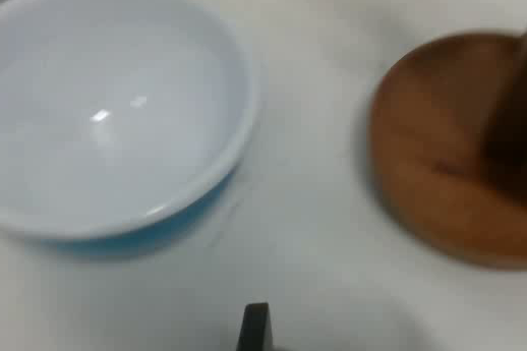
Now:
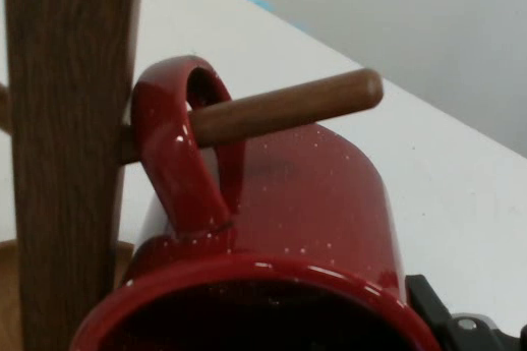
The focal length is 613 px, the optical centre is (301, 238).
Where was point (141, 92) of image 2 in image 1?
out of view
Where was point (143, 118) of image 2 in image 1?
out of view
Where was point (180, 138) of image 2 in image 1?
out of view
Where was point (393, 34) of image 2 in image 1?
out of view
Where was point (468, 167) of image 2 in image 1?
out of view
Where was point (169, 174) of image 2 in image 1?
out of view
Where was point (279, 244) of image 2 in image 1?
out of view
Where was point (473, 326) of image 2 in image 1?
out of view
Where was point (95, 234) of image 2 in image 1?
out of view
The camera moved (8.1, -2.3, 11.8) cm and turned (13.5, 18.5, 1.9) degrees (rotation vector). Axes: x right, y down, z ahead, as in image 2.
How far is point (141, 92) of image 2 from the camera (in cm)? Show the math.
Match in image 1: out of view, so can't triangulate
Estimated depth ~ 14.1 cm
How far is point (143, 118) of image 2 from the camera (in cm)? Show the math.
Match in image 1: out of view, so can't triangulate
Estimated depth ~ 13.7 cm
